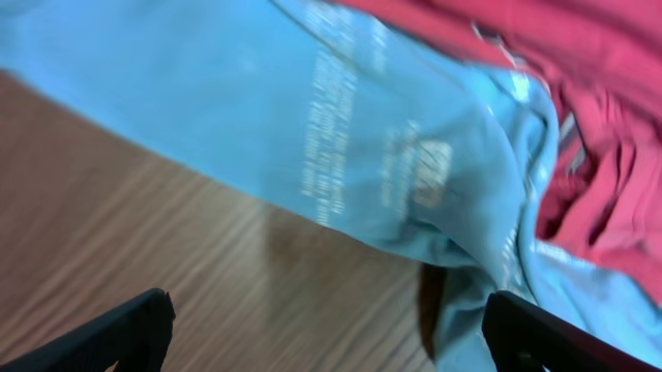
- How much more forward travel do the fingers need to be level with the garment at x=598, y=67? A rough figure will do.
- 0.15 m
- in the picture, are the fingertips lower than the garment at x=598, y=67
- Yes
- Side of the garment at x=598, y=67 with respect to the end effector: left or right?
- Right
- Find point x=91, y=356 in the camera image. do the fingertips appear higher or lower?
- Higher
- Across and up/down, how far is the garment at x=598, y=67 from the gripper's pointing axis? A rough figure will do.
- 0.17 m right, 0.05 m up
